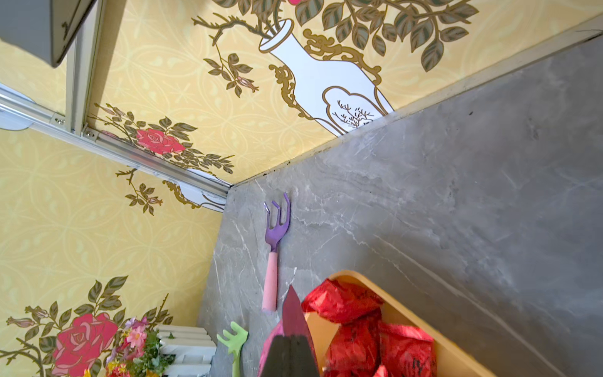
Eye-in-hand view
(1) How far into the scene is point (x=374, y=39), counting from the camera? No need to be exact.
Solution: roughly 35 cm
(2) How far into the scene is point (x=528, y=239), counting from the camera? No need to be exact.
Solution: roughly 25 cm
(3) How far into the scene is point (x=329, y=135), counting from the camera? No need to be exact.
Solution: roughly 52 cm
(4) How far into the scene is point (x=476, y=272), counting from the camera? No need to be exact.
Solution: roughly 27 cm
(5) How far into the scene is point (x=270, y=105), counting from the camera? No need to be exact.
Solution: roughly 47 cm
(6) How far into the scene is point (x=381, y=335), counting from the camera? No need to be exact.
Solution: roughly 28 cm
